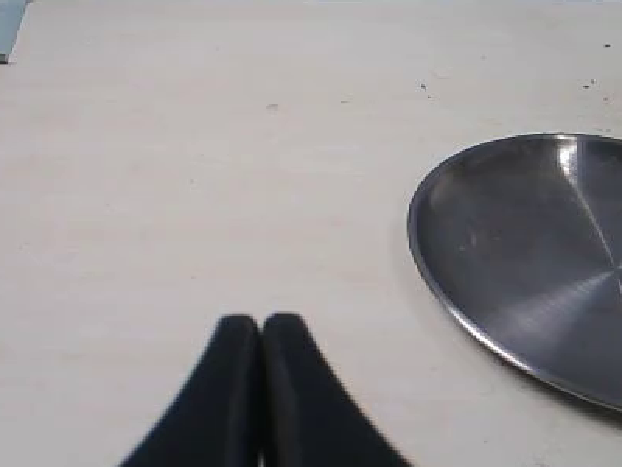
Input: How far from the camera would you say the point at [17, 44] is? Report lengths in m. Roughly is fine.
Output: 0.57 meters
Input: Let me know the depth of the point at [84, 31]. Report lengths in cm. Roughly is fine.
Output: 59 centimeters
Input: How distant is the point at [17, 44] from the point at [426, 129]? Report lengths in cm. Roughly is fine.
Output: 32 centimeters
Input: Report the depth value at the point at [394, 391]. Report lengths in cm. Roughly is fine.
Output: 33 centimeters
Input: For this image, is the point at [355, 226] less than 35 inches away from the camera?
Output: Yep
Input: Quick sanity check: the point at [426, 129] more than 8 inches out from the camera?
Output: Yep
